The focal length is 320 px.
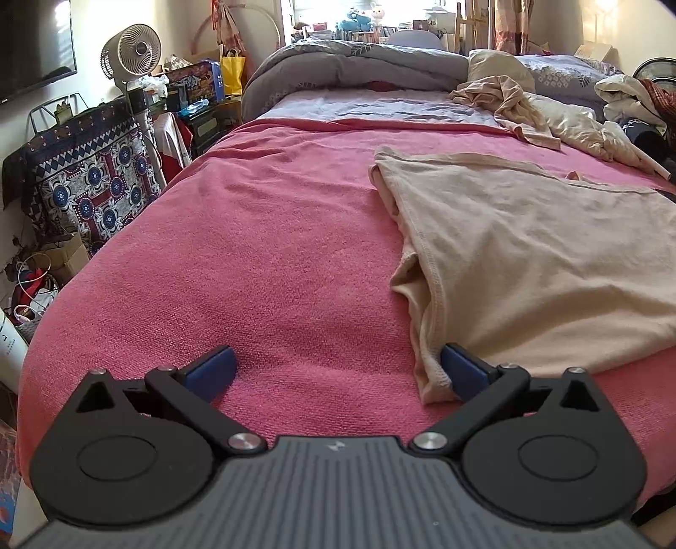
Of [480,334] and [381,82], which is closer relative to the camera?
[480,334]

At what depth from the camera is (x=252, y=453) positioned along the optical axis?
58 millimetres

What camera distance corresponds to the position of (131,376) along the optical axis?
0.402 feet

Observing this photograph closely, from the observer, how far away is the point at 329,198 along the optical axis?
26.8 cm

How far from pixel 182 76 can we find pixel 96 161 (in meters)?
0.85

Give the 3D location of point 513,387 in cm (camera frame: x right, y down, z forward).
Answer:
(5.2, 3.3, 7.9)

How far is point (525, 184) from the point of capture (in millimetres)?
245

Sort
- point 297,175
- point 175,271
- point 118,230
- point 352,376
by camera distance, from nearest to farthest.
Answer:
point 352,376, point 175,271, point 297,175, point 118,230

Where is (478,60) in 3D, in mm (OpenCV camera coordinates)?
(471, -727, 807)

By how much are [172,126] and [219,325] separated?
64.18 inches

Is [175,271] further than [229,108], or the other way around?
[229,108]

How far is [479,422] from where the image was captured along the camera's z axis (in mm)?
66

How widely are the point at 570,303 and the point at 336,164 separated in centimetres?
28.1

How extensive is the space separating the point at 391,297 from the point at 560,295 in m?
0.10

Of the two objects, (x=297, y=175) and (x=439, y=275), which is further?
(x=297, y=175)

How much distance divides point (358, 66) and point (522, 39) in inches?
68.87

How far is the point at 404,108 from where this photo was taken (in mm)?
656

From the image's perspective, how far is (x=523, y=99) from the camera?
617mm

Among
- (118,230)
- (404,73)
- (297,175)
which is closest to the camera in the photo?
(297,175)

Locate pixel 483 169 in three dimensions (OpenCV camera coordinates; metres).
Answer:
(0.137, -0.101, 0.264)

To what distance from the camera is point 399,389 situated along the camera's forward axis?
13.1 centimetres

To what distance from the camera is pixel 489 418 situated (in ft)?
0.23

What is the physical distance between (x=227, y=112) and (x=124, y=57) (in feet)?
3.31
